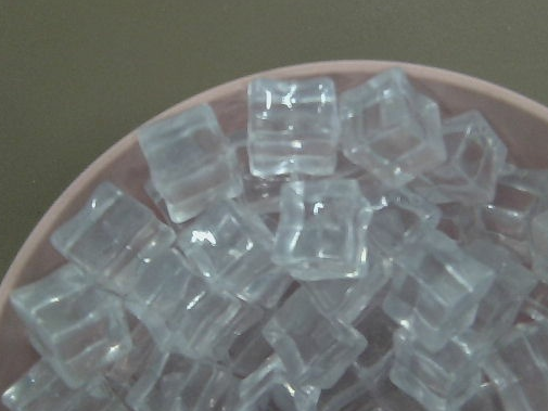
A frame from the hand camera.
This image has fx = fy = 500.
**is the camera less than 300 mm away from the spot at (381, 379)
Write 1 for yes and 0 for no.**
1

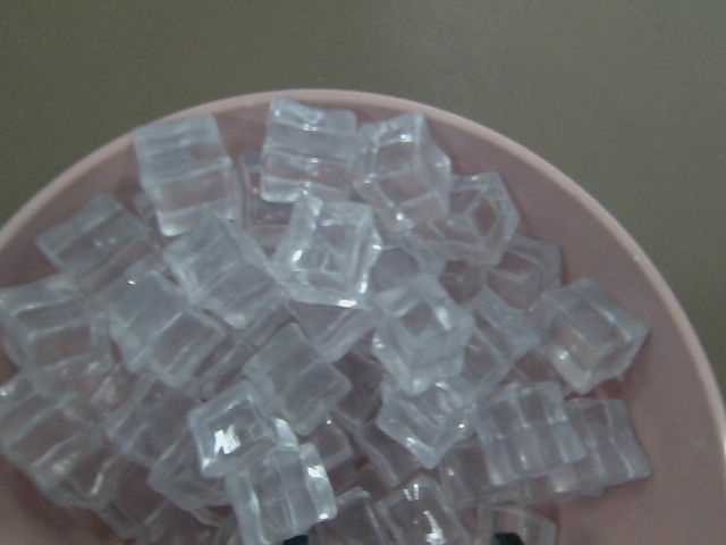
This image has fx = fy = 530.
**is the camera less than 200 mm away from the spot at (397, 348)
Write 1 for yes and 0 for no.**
1

